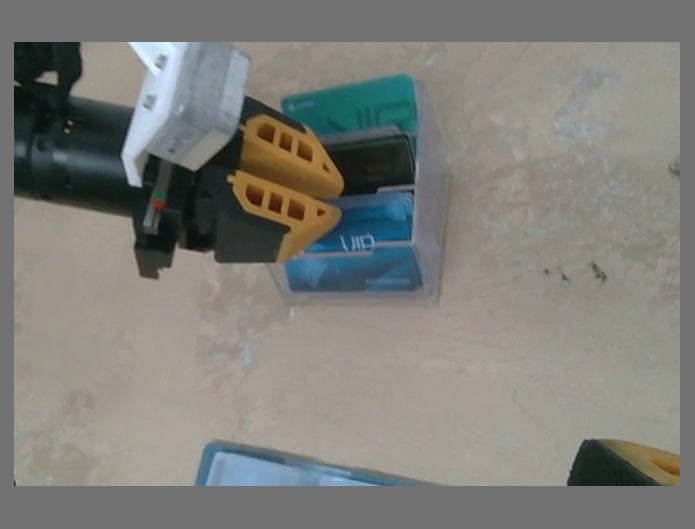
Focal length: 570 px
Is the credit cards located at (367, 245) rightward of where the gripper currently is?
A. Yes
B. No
A
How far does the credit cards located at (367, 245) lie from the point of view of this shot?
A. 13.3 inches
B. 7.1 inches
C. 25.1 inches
A
